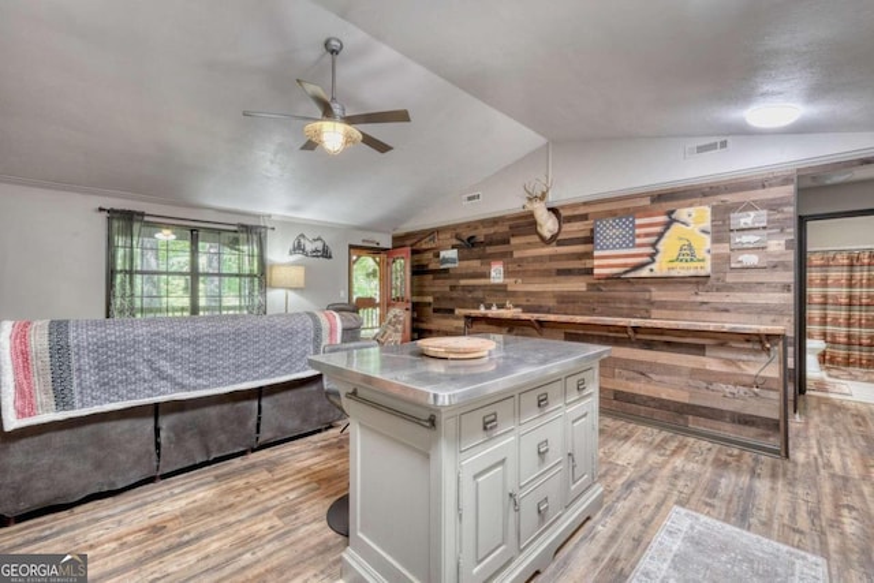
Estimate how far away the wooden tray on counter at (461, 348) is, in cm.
180.2
